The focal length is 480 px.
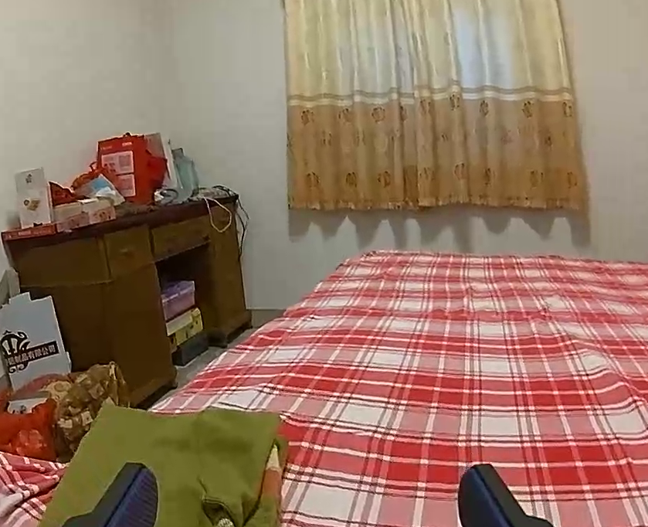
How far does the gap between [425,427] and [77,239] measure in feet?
5.482

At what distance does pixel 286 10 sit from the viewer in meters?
2.472

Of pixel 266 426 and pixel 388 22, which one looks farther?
pixel 388 22

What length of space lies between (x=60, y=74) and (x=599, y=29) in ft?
9.110

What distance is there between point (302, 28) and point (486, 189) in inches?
52.39

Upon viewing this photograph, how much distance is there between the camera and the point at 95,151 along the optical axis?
2429 millimetres

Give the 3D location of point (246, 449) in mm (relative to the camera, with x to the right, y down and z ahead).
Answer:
(-70, 168, 409)

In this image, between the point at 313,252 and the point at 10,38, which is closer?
the point at 10,38

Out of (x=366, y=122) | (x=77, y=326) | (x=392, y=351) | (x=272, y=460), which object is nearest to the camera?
(x=272, y=460)

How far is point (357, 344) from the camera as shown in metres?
0.732

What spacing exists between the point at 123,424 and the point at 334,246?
2257mm

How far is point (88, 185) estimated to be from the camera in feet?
7.030

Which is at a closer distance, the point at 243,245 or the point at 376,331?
the point at 376,331

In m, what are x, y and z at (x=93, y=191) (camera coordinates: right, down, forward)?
(-1.087, -0.377, 2.086)

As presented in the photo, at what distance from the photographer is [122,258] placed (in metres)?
1.827

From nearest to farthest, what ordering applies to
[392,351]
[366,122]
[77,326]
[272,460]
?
[272,460]
[392,351]
[77,326]
[366,122]

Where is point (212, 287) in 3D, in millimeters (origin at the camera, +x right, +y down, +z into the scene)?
(-595, 124, 2527)

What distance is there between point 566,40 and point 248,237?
2120 millimetres

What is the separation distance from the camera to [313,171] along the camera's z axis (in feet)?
8.566

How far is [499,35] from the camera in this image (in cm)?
215.6

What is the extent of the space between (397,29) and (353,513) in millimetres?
2483

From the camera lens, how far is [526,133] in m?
2.181

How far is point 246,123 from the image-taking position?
273.4 centimetres
